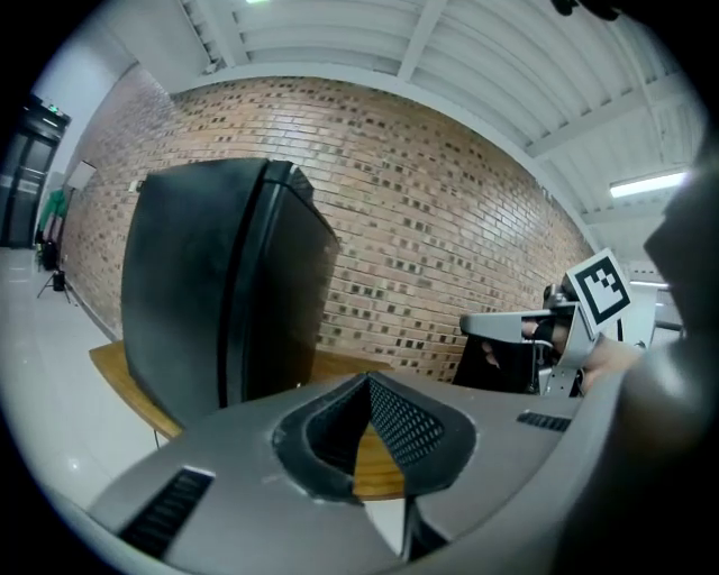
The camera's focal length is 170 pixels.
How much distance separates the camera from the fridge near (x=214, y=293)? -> roughly 15.5 centimeters
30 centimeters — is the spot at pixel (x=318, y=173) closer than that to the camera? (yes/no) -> no
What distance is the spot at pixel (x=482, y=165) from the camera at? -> roughly 95.5 centimeters
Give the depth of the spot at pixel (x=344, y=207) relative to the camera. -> roughly 84.6 centimeters
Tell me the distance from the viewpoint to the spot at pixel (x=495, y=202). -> roughly 98.6 centimeters
